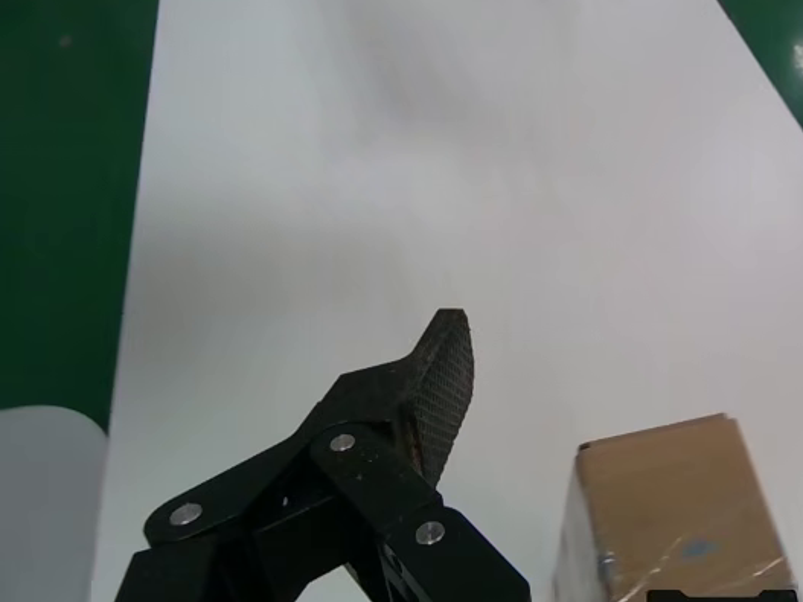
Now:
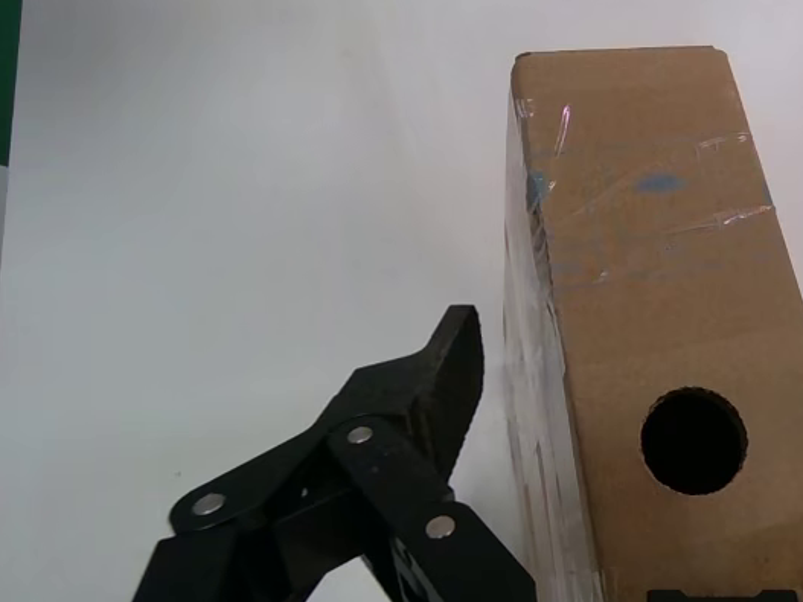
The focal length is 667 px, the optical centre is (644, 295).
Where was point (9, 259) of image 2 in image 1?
[99, 559]
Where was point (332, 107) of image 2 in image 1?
hidden
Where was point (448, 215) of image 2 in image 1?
[491, 479]
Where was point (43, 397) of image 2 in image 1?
out of view
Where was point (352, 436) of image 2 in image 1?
on the gripper
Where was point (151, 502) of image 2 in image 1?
out of view
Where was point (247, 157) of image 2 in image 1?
hidden
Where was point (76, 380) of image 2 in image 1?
out of view
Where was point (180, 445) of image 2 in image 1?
out of view
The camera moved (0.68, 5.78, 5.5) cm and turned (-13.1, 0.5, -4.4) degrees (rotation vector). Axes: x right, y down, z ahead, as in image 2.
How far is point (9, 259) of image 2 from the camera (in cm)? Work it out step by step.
Same point in image 1: (99, 559)
Lens distortion: small
With the camera's turn undone = (99, 559) rotated by (13.1, -0.5, 4.4) degrees = (107, 356)
Shift in x = 107 − 9 = 98 px
Pixels from centre = 107 − 644 = -537 px
Depth = (focal length × move right − pixels from centre × move ahead) ÷ shift = (667 × 0.68 − (-537) × 5.5) ÷ 98 = (453.56 − (-2953.5)) ÷ 98 = 3407.06 ÷ 98 = 34.8 cm
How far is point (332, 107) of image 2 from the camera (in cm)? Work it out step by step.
Same point in image 1: hidden, so can't triangulate
Depth by eye ≈ 40.5 cm
